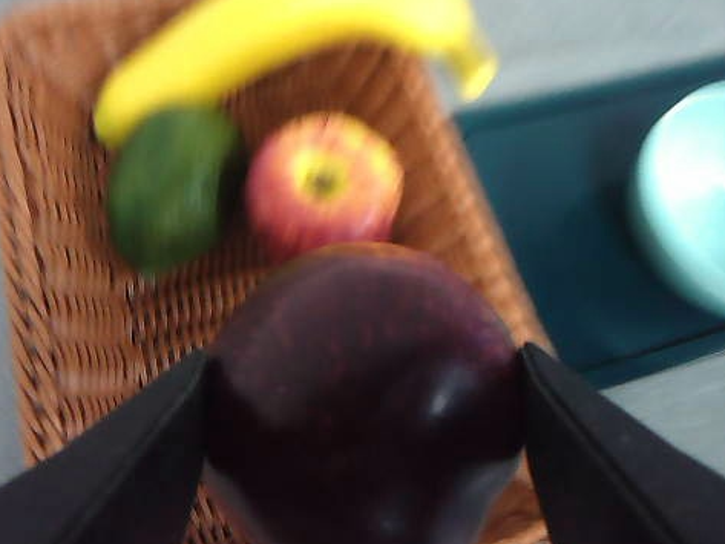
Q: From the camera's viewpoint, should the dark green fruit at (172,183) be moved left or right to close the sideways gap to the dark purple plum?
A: right
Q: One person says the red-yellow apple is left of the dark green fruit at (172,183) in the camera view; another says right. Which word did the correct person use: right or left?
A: right
